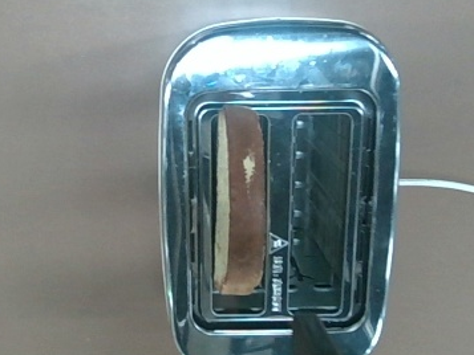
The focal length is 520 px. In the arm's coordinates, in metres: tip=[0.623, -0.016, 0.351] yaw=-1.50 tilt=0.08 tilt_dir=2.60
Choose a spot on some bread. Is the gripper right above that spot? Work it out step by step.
Bread: pixel (239, 168)
Going straight down, the gripper lands at: (172, 181)
Offset right in the image ≈ 0.039 m
Offset up in the image ≈ 0.024 m
Image right, in the arm's axes = (cos(yaw), sin(yaw)) = (cos(-1.50), sin(-1.50)) = (0.071, -0.997)
Image up, in the arm's axes = (-sin(yaw), cos(yaw)) = (0.997, 0.071)
Move = offset right × image right + offset up × image up = 0.039 × (0.071, -0.997) + 0.024 × (0.997, 0.071) = (0.027, -0.037) m
New position = tip + move = (0.623, -0.016) + (0.027, -0.037) = (0.650, -0.053) m
Distance to move = √(0.027² + (-0.037)²) = 0.046 m
Lined up (within 0.02 m)? 0.046 ≥ 0.02, so no
